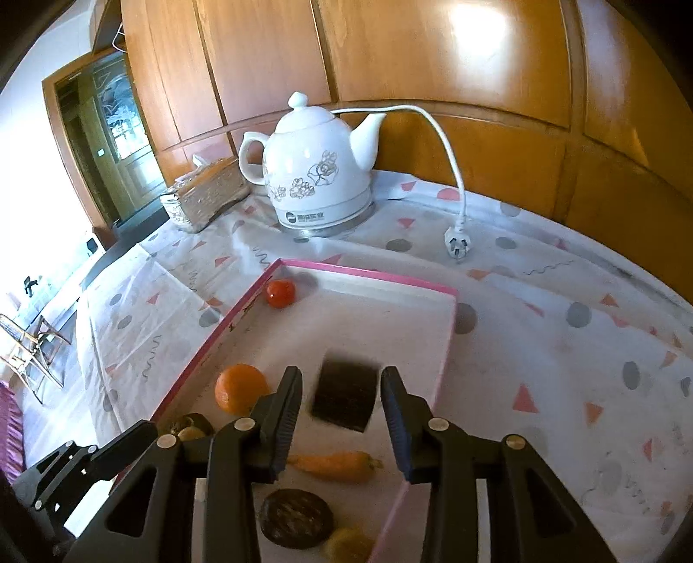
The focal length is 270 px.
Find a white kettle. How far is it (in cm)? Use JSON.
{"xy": [318, 173], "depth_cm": 29.3}
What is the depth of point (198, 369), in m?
0.202
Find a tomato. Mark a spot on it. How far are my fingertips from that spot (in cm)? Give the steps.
Where the fingertips would meet: at (342, 375), depth ≈ 12.9 cm
Tomato: at (280, 293), depth ≈ 25.3 cm
Forward = object depth - fingertip depth = 25.3 - 12.9 = 12.4 cm
Right of the fingertips ≈ -5.8 cm
Down from the fingertips ≈ -4.5 cm
Straight-line distance = sqrt(forward^2 + right^2 + down^2) = sqrt(12.4^2 + (-5.8)^2 + (-4.5)^2) = 14.4 cm
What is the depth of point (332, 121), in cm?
28.5
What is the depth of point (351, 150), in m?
0.294
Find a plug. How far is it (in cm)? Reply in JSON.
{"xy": [455, 247], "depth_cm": 28.1}
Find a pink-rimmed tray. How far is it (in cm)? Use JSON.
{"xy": [360, 275], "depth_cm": 24.6}
